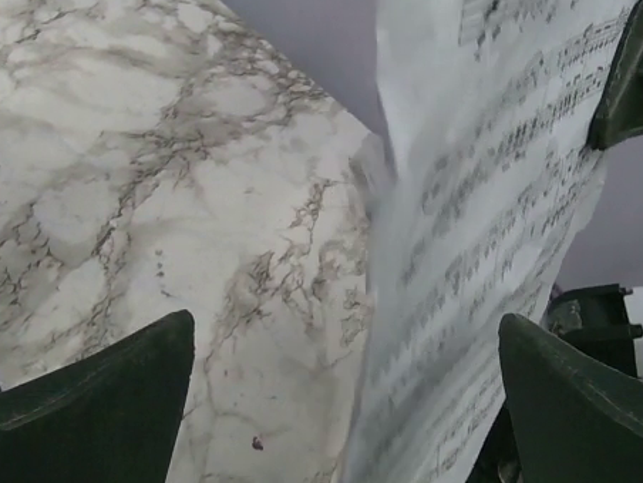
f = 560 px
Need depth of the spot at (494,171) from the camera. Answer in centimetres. Roughly 13.8 centimetres.
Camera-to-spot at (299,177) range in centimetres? 57.2 centimetres or so.
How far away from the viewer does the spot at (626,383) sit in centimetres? The depth is 9.0 centimetres.
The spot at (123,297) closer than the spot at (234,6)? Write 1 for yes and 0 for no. 1
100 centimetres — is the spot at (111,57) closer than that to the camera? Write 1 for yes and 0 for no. 1
